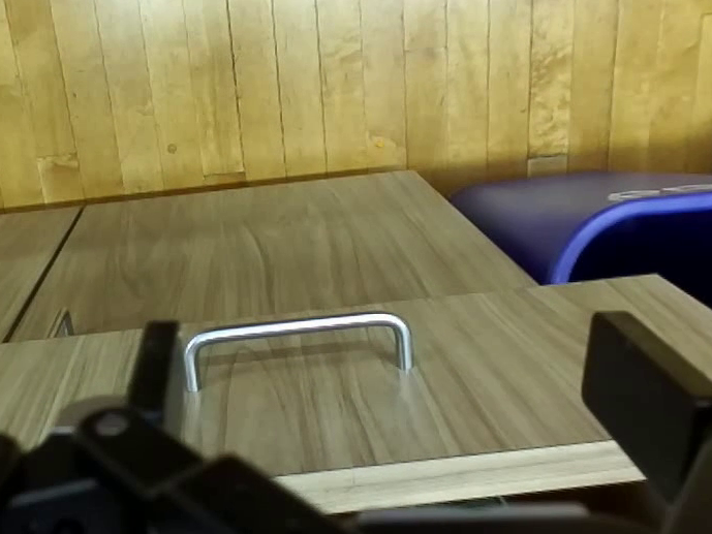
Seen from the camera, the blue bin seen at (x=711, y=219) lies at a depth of 0.718 metres.
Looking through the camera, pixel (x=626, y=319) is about 0.164 metres away.
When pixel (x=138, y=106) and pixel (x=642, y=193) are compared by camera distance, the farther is pixel (x=138, y=106).
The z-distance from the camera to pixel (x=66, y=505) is 0.108 metres.
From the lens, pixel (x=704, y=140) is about 1.184 metres away.
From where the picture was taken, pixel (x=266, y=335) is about 0.385 metres away.
